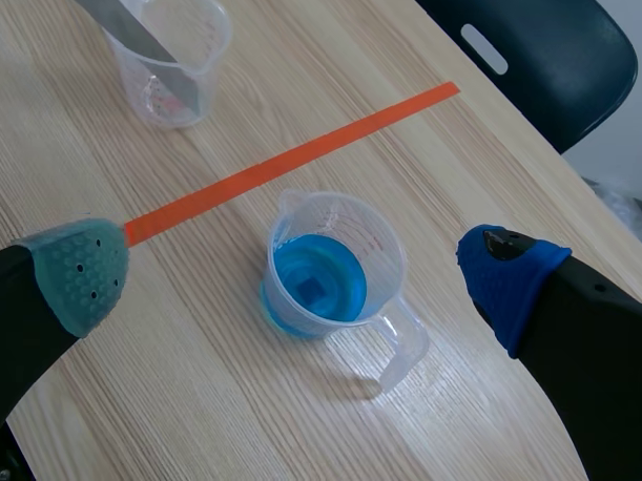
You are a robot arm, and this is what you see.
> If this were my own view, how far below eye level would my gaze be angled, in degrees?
61
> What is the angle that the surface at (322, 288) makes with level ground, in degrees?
20
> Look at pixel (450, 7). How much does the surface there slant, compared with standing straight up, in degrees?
1
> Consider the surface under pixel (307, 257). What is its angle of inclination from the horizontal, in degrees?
34
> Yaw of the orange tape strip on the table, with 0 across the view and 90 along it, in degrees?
37
